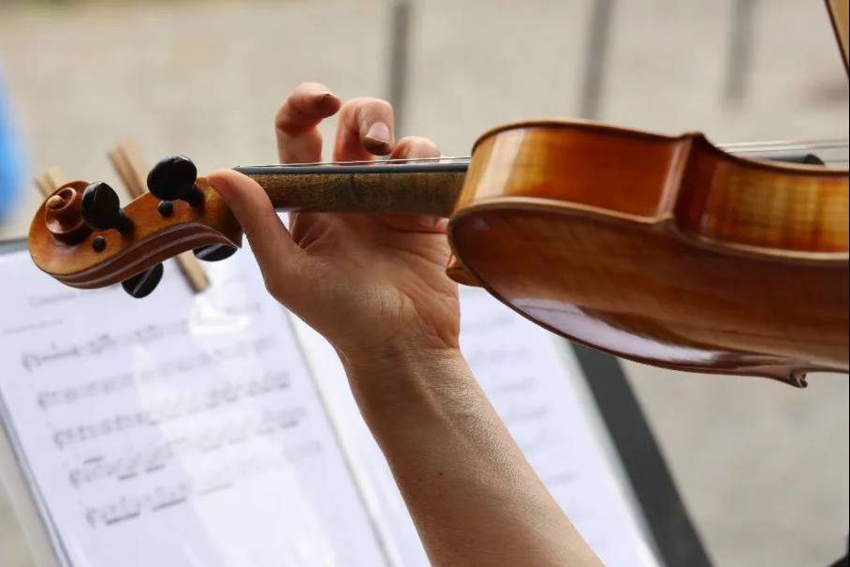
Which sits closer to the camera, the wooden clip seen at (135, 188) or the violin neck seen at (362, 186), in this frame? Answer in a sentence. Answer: Looking at the wooden clip seen at (135, 188) and the violin neck seen at (362, 186), what sits nearer the lens is the violin neck.
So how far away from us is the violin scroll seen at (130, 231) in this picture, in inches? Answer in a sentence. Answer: From the lens, the violin scroll seen at (130, 231) is about 34.4 inches away.
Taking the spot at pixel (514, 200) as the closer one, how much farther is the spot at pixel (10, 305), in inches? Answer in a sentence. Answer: The camera's distance to the spot at pixel (10, 305) is greater than its distance to the spot at pixel (514, 200) by 6.2 inches.
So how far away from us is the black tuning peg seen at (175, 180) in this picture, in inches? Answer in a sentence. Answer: Measured from the camera, the black tuning peg seen at (175, 180) is 33.2 inches away.
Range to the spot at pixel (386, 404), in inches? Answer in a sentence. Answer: The camera's distance to the spot at pixel (386, 404) comes out to 35.4 inches.
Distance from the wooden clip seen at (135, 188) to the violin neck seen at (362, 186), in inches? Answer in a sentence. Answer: The Euclidean distance from the violin neck seen at (362, 186) to the wooden clip seen at (135, 188) measures 7.9 inches.
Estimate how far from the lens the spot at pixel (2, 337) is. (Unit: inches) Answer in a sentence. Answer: The spot at pixel (2, 337) appears at a camera distance of 36.9 inches.
